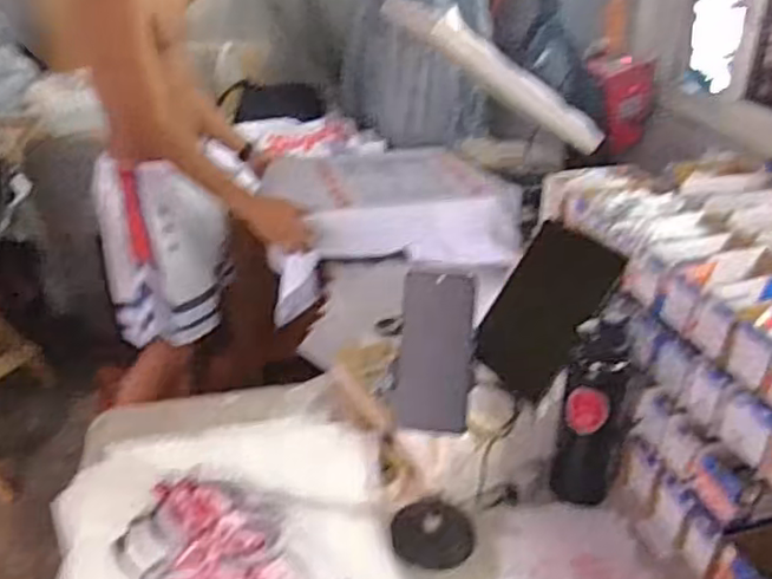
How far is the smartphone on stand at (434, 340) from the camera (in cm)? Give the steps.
Edges: (443, 272), (428, 432)
Actual span ≈ 17.9 cm
Span in pixels = √((443 − 428)² + (432 − 272)²) = 161 px
Focal length ≈ 780 px
Distance from the camera = focal length × actual span / span in pixels = 780 × 17.9 / 161 = 86.7 cm
